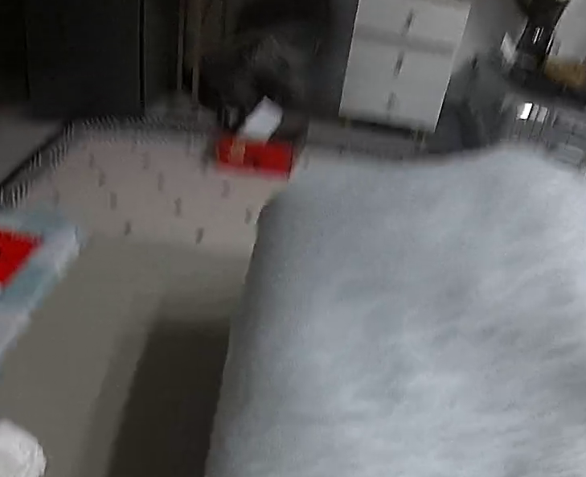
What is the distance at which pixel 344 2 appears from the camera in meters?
1.49

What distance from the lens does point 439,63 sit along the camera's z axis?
57.82 inches

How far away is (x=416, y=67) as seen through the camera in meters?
1.49

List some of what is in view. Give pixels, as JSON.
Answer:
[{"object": "crumpled tissue", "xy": [5, 471]}, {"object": "folded grey sweatshirt", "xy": [473, 429]}]

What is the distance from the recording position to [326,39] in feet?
5.12

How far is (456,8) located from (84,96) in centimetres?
125.1

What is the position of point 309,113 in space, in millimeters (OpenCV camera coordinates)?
(47, -425, 1637)

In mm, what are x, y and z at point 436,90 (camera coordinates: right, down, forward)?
(440, -499, 1527)

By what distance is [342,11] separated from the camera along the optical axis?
59.28 inches

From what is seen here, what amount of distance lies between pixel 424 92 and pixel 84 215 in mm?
1073

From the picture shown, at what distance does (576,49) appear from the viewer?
5.461 ft

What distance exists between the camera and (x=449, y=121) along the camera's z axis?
162.5 centimetres

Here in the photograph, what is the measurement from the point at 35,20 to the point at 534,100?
1.61 m

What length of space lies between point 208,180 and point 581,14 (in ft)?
5.03

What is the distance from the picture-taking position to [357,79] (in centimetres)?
153.9
